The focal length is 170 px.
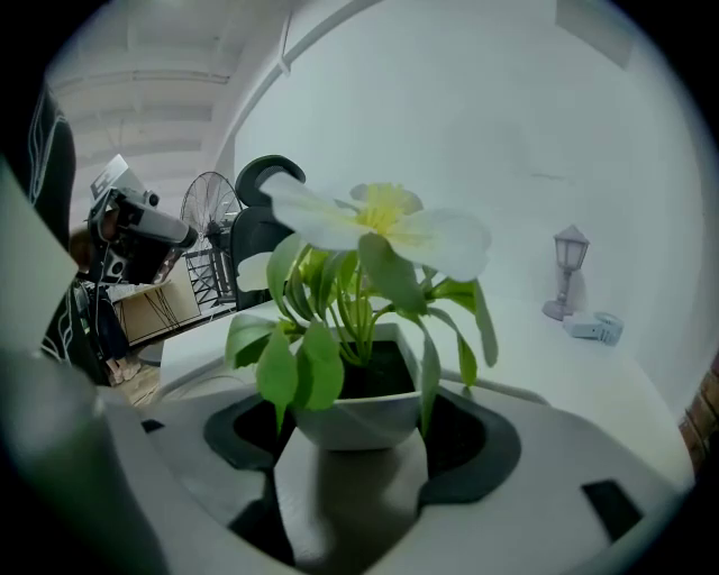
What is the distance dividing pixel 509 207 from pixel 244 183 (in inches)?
25.39

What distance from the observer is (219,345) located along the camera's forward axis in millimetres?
233

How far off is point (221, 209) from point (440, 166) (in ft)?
10.525

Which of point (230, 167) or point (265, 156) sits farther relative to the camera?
point (230, 167)

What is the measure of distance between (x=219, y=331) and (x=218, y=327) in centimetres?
3.0

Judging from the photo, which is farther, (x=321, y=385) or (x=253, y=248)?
(x=253, y=248)

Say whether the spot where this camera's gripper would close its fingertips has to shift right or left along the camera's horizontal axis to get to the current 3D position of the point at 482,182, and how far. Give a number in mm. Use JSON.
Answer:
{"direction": "right", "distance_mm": 300}

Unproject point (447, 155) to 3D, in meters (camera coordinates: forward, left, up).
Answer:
(0.340, -0.225, 0.344)

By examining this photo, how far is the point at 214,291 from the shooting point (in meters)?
2.548

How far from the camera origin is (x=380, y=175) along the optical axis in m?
0.470

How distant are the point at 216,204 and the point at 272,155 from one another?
2995mm

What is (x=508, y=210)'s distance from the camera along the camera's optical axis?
0.973 ft

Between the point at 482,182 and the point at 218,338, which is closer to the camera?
the point at 218,338

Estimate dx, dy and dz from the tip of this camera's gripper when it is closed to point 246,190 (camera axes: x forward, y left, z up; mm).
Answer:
(250, 288, 311)

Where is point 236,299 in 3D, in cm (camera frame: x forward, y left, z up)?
(36.1, 30.2, -2.4)

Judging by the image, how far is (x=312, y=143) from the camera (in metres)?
0.586

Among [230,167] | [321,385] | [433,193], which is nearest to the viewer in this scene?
[321,385]

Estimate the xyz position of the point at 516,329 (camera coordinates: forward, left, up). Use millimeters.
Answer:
(225, -266, -69)

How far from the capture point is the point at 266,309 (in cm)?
38.1

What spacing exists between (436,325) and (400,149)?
49.0cm

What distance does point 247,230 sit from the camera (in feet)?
1.050

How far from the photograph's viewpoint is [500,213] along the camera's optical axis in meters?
0.310

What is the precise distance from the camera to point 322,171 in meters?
0.598

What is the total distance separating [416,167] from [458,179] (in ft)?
0.404

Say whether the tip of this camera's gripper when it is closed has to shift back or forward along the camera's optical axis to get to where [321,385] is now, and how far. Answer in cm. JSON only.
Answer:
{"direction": "back", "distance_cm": 4.5}

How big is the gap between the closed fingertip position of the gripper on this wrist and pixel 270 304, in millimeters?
380

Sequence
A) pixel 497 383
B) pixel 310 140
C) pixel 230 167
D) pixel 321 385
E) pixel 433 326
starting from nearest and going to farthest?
pixel 321 385 < pixel 497 383 < pixel 433 326 < pixel 310 140 < pixel 230 167
